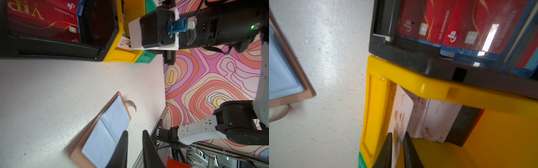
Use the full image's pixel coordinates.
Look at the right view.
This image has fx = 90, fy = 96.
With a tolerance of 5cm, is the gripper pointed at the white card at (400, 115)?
yes
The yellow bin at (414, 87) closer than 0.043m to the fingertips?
no
